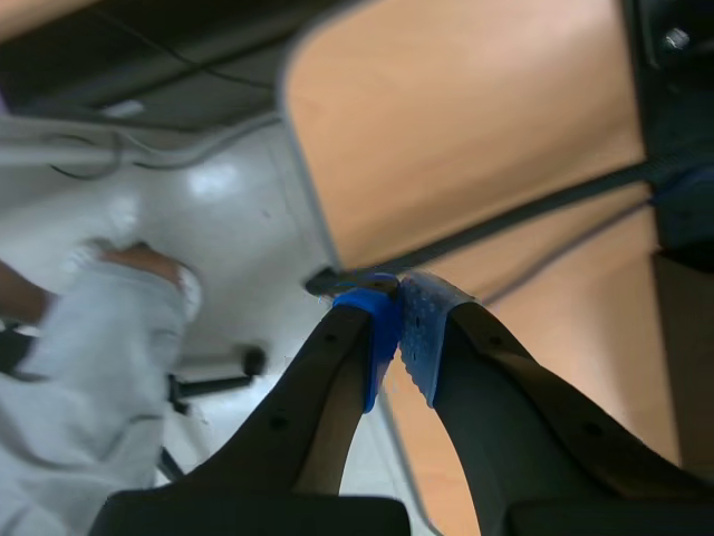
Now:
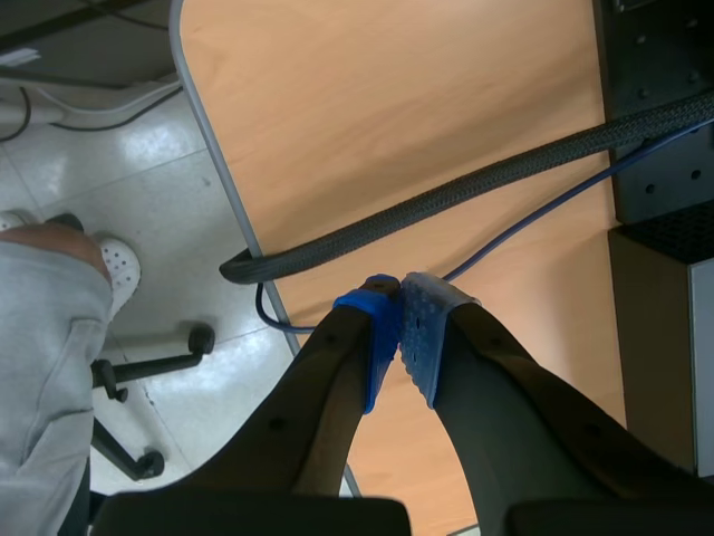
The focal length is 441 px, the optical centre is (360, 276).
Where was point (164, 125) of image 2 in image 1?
[231, 164]
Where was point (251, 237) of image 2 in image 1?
[334, 255]
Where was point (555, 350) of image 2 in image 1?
[599, 362]
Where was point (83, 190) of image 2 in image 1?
[156, 221]
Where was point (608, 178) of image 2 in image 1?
[651, 208]
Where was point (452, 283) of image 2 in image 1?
[506, 298]
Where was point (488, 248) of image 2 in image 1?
[539, 267]
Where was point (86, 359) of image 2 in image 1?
[163, 368]
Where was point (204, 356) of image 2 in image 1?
[256, 378]
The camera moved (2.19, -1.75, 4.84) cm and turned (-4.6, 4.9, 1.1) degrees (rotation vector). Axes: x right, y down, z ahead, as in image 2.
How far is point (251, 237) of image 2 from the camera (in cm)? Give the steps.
In image 1: (334, 255)
Lens distortion: small
Corrected for the turn = (334, 255) rotated by (4.6, -4.9, -1.1) degrees = (295, 220)
Parallax in x = 295 − 251 = 44 px
Pixels from centre = 295 − 360 = -65 px
Depth = (focal length × move right − pixels from centre × move ahead) / parallax = (441 × 2.19 − (-65) × 4.84) / 44 = (965.79 − (-314.6)) / 44 = 1280.39 / 44 = 29.1 cm
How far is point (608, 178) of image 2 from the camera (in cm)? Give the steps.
In image 1: (651, 208)
Lens distortion: small
Corrected for the turn = (651, 208) rotated by (4.6, -4.9, -1.1) degrees = (602, 171)
Parallax in y = 171 − 178 = -7 px, too small to triangulate
Estimated depth ≈ 28.8 cm
